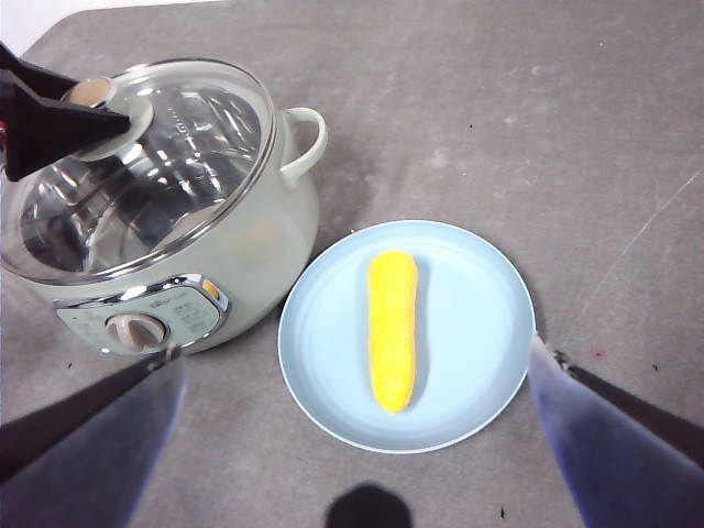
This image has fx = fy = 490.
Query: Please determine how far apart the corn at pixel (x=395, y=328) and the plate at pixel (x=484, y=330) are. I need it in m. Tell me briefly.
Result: Approximately 0.075 m.
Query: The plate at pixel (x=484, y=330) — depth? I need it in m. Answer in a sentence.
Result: The camera is 0.392 m from the plate at pixel (x=484, y=330).
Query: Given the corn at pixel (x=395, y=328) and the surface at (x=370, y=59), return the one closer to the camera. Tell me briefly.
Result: The corn at pixel (x=395, y=328), I think.
